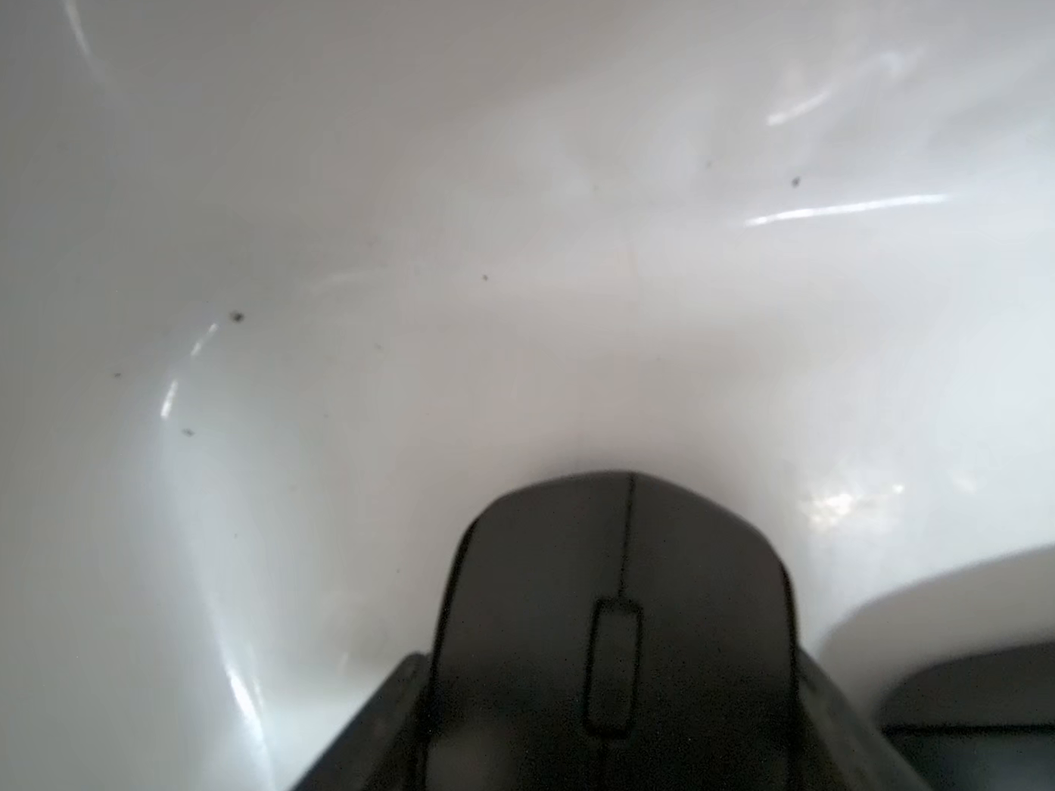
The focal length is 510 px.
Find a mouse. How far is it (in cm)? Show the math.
Pixel: (611, 686)
Edges: (434, 646), (797, 646)
Size in the image = 797 - 434 = 363 px
Real size ≈ 5.5 cm
Distance from the camera = focal length × real size / size in the image = 510 × 5.5 / 363 = 7.7 cm
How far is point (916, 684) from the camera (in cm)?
9.2
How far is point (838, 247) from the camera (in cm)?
7.3
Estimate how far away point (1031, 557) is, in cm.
8.5
